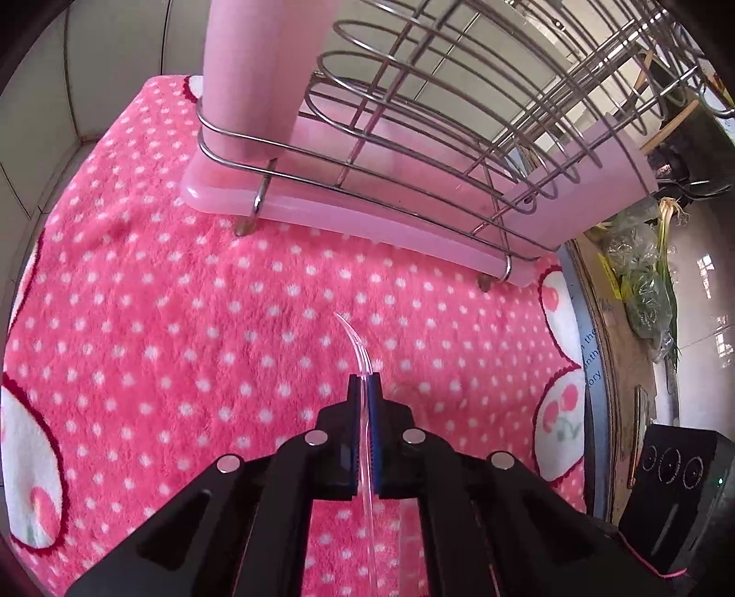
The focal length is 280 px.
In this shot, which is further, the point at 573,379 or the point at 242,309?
the point at 573,379

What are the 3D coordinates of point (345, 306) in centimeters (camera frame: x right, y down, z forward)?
(-1.1, -0.3, 16.7)

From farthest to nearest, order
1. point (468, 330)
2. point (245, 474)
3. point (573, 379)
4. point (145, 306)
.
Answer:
point (573, 379) > point (468, 330) > point (145, 306) > point (245, 474)

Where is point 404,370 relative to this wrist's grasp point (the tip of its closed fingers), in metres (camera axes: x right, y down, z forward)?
(0.024, 0.001, 0.036)

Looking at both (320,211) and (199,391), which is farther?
(320,211)

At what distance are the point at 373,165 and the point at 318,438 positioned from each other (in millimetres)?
161

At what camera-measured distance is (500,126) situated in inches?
31.79

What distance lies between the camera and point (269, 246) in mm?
159

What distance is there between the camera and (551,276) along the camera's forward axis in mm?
274

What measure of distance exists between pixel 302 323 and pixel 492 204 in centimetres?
17.7

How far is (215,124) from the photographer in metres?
0.100

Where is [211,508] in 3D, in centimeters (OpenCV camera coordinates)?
(-3.7, 4.7, 4.8)

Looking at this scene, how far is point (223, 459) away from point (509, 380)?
0.681 feet

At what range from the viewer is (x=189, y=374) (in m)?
0.118

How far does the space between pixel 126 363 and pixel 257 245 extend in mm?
101

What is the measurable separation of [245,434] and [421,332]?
0.123m

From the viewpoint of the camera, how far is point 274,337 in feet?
0.471

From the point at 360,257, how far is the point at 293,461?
13.9 centimetres

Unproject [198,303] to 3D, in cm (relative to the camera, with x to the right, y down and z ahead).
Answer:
(-8.8, -0.4, 13.1)

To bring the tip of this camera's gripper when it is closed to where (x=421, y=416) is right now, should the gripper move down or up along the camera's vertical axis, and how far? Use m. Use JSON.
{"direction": "down", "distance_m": 0.029}

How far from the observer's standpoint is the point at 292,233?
168mm

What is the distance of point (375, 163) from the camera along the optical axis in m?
0.168

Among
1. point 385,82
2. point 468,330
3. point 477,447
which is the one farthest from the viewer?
point 385,82

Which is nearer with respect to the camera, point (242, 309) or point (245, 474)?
point (245, 474)

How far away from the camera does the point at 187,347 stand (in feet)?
0.399

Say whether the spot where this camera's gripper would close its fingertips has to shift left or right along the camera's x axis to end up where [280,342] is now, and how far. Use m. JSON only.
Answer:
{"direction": "left", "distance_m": 0.044}

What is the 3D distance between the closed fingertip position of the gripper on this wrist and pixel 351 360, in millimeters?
28
